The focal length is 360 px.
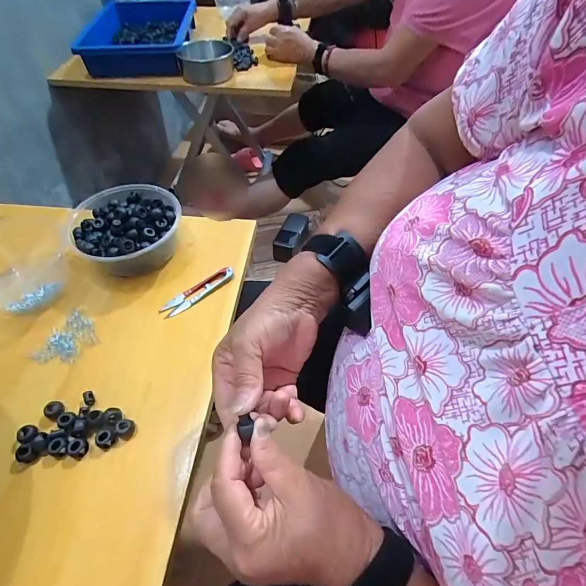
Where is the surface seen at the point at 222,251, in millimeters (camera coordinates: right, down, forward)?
(-98, -58, 500)

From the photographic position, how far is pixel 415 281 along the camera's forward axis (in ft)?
0.694

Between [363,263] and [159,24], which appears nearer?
[363,263]

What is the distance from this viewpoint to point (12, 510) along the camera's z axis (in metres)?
0.305

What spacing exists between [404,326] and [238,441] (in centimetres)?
14.3

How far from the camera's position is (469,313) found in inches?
7.09

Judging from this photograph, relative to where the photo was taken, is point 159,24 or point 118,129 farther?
point 118,129

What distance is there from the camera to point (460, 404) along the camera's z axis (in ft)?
0.601

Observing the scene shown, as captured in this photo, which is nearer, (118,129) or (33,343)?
(33,343)

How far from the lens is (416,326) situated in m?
0.210

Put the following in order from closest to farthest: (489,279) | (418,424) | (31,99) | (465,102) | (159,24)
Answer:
(489,279)
(418,424)
(465,102)
(31,99)
(159,24)

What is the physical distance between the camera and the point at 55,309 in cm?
42.9

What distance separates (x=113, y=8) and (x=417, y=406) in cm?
129.0

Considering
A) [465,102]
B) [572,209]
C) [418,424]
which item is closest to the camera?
[572,209]

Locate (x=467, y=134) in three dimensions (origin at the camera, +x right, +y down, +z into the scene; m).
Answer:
(0.123, -0.111, 0.258)

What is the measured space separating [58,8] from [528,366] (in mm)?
1261

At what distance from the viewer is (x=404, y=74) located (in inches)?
32.74

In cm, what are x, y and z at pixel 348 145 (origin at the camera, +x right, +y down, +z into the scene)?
(15.2, -40.4, 100.1)

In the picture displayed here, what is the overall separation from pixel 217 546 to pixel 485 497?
0.555ft

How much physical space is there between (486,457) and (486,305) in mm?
72

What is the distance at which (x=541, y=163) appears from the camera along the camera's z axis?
0.178 meters

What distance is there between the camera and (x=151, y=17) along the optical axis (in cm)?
103.3

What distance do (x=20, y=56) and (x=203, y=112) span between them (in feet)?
1.726
